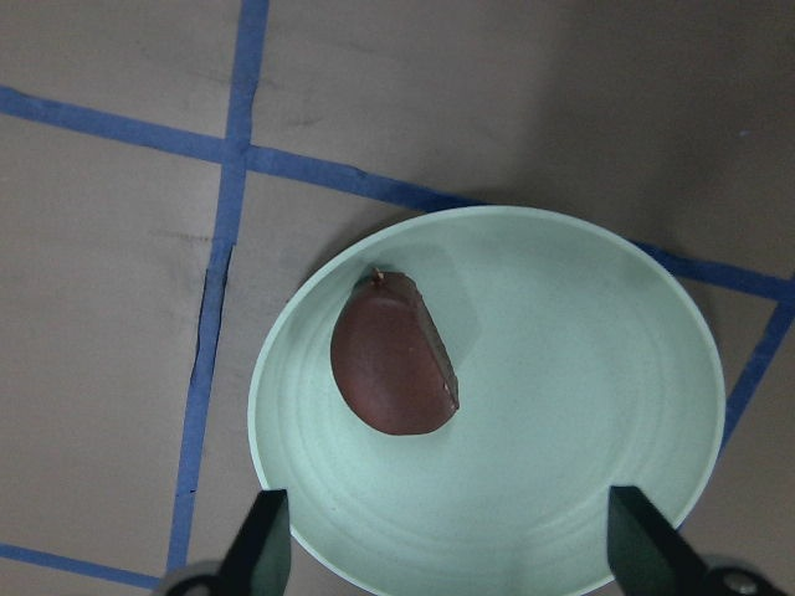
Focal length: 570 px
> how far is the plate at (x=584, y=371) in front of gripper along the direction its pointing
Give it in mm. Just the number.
98
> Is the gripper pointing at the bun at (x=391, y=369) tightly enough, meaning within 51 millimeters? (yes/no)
yes
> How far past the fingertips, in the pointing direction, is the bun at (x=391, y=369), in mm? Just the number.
60
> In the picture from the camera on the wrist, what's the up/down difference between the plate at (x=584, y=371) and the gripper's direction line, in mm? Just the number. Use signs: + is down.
-15
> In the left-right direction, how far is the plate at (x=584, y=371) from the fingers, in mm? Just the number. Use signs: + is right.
69
